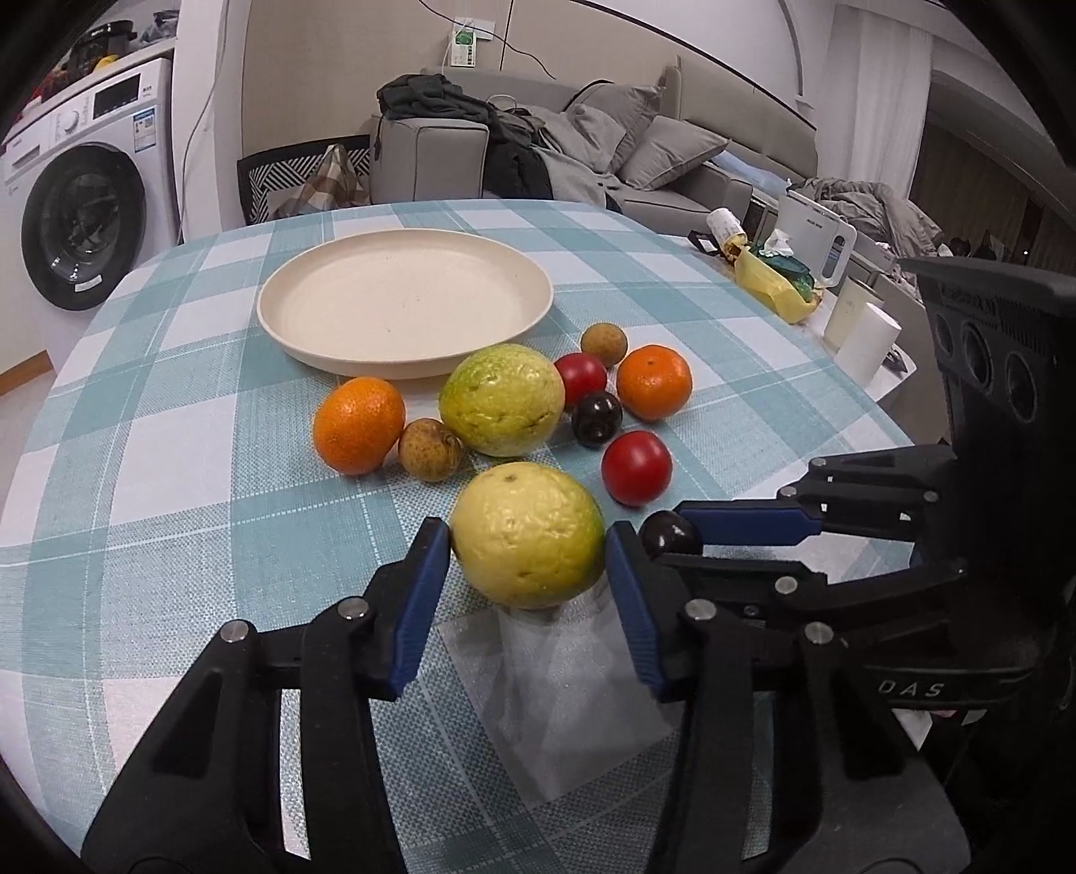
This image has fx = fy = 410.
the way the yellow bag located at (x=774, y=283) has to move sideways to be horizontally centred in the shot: left.
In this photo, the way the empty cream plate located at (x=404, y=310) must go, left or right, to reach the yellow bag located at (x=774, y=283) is right.
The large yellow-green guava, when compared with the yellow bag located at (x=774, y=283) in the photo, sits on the left.
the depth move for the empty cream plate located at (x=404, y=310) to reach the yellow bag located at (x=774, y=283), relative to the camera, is farther
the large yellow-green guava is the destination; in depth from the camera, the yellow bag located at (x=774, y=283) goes closer
